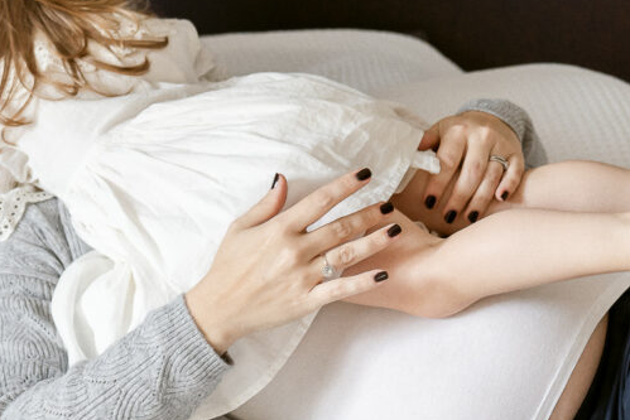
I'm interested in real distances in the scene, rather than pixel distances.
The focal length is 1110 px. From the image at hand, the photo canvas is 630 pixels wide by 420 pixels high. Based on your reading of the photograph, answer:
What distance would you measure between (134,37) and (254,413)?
18.9 inches

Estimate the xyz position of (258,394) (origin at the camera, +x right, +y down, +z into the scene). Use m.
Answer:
(-0.06, 0.20, 1.21)

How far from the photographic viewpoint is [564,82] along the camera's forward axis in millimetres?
1723

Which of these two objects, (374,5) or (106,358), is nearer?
(106,358)

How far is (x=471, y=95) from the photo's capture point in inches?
64.5

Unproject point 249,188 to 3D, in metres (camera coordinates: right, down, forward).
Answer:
(-0.07, -0.02, 1.18)

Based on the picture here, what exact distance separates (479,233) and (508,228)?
0.10ft

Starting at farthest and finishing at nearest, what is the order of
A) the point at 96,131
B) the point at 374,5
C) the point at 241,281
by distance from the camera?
the point at 374,5 → the point at 96,131 → the point at 241,281

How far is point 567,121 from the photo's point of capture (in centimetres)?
163

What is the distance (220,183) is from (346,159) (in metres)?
0.14

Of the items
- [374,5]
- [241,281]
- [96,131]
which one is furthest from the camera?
[374,5]

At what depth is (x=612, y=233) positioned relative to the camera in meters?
1.01

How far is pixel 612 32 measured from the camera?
7.00ft

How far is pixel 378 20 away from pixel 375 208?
104cm

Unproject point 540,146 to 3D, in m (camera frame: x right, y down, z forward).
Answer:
(0.30, -0.08, 1.45)

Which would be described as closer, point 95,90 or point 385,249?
point 385,249

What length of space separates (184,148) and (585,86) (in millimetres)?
754

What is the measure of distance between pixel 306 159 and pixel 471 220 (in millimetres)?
223

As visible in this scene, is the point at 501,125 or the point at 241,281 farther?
the point at 501,125

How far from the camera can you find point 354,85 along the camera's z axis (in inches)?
70.3

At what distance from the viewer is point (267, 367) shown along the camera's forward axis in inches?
45.8

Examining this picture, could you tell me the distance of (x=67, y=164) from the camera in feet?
4.30

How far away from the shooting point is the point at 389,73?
1826 mm
